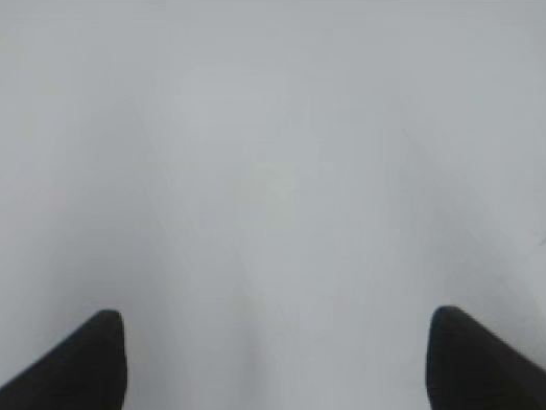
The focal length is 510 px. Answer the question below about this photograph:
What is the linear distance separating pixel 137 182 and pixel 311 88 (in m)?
0.163

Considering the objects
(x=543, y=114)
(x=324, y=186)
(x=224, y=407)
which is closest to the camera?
(x=224, y=407)

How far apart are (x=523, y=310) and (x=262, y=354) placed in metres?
0.193

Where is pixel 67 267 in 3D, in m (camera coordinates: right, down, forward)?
(-0.126, 0.038, 0.316)

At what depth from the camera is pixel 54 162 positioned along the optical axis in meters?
0.354

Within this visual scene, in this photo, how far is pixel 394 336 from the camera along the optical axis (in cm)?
32.0

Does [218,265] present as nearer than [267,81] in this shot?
Yes

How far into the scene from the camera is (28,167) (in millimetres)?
349

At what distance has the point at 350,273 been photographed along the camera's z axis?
33.7 cm

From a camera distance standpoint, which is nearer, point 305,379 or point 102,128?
point 305,379

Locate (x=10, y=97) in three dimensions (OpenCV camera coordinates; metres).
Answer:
(-0.193, -0.079, 0.378)

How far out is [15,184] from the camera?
0.341 metres

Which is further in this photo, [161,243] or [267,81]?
[267,81]

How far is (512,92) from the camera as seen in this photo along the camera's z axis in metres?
0.467

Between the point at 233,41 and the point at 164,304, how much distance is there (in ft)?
0.783

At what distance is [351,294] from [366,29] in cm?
25.9

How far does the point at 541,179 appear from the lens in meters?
0.423

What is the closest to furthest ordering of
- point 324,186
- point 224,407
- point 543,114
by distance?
point 224,407, point 324,186, point 543,114

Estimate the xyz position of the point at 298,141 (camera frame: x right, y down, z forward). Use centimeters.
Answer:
(1.9, -4.8, 39.0)

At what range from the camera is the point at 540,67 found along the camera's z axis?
1.606 ft

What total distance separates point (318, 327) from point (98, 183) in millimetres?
175

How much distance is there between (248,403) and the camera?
0.290 metres

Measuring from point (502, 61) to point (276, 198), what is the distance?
0.916ft
